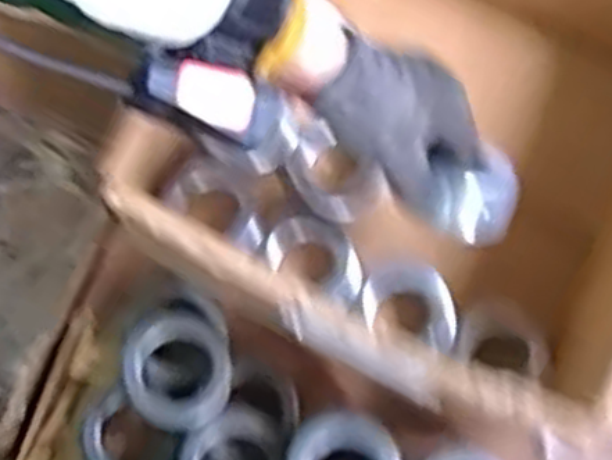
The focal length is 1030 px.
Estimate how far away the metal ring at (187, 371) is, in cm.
64.6
